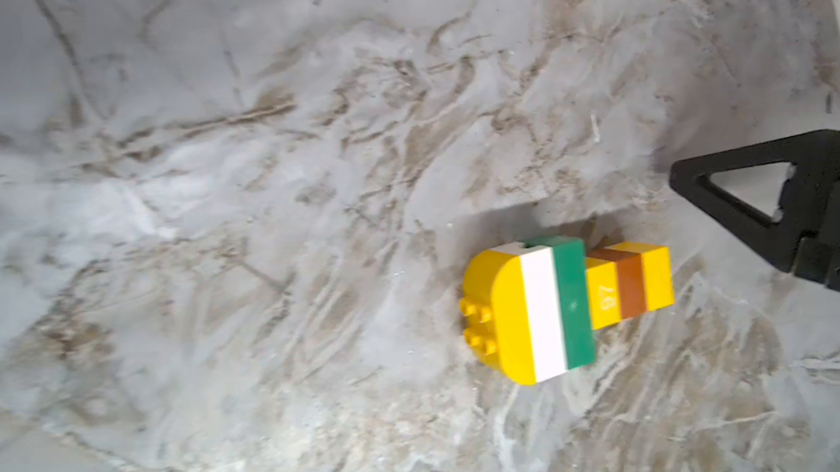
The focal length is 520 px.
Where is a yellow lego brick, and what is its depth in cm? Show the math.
Pixel: (656, 256)
Edge pixels: (635, 242), (672, 304)
Size in pixels = sqrt((672 - 635)^2 + (304 - 242)^2) = 72 px
True size ≈ 4.1 cm
Depth = focal length * true size / size in pixels = 520 * 4.1 / 72 = 29.6 cm
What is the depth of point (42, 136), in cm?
21.4
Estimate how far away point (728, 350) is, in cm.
36.6
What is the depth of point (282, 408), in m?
0.255
